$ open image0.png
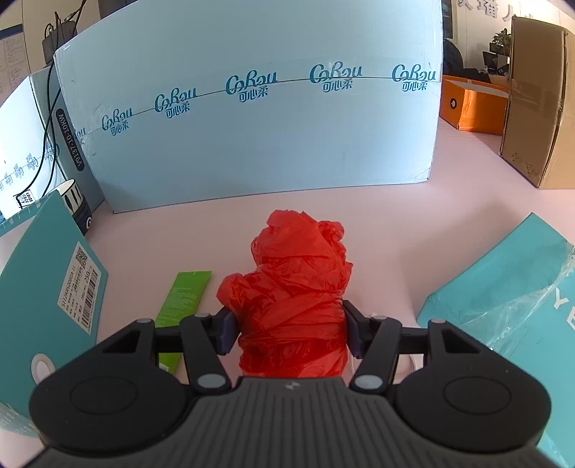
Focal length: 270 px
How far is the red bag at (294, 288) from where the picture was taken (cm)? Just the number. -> 11
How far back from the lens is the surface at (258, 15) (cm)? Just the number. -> 19
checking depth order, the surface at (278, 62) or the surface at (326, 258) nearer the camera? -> surface at (326, 258)
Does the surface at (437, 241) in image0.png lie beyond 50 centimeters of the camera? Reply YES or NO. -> NO
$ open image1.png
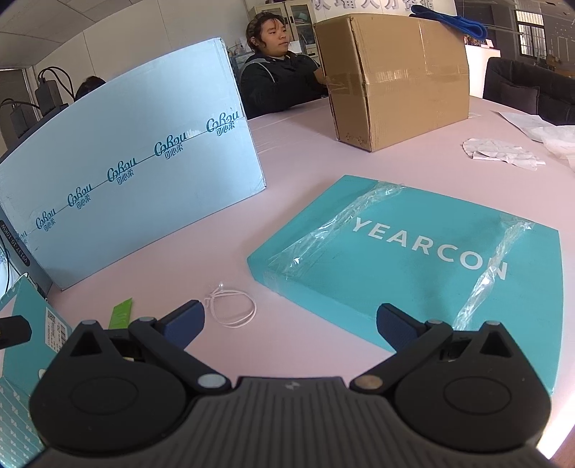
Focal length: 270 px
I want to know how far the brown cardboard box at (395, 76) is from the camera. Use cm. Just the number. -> 42
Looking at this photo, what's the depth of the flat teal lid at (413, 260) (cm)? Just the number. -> 22
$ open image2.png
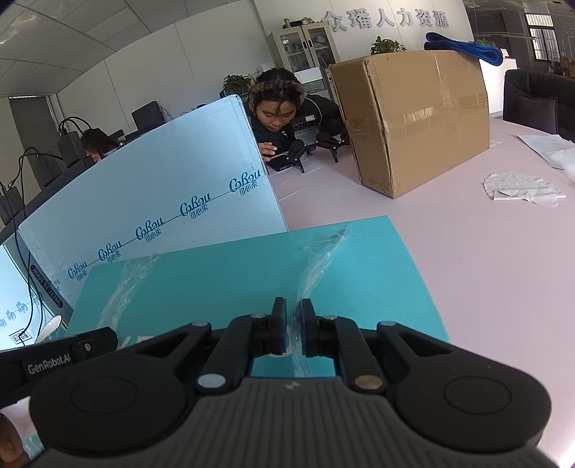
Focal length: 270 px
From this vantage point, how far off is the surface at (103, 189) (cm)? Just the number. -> 33
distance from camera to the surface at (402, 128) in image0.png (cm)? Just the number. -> 26
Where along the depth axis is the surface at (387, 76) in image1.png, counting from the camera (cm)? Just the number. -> 41
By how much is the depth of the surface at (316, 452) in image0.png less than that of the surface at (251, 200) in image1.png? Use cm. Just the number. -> 41
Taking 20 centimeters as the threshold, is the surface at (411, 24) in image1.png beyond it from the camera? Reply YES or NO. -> YES
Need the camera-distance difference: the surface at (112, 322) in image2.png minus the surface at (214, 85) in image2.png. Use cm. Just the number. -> -302
